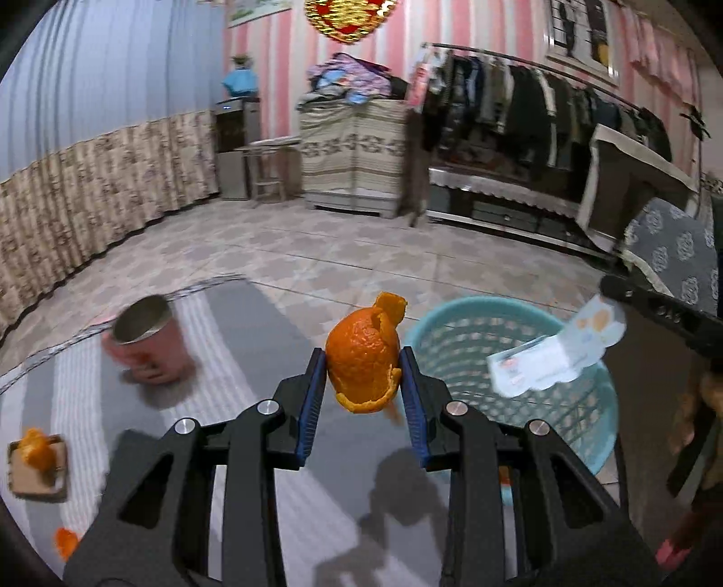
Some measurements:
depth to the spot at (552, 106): 1.14 m
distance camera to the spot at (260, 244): 1.58 m
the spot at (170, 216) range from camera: 2.14 m
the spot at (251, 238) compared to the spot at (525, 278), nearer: the spot at (525, 278)
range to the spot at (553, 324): 0.29 m
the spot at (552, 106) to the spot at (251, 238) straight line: 2.12 m
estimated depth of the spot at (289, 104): 2.13 m
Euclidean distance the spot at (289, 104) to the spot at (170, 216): 1.54 m
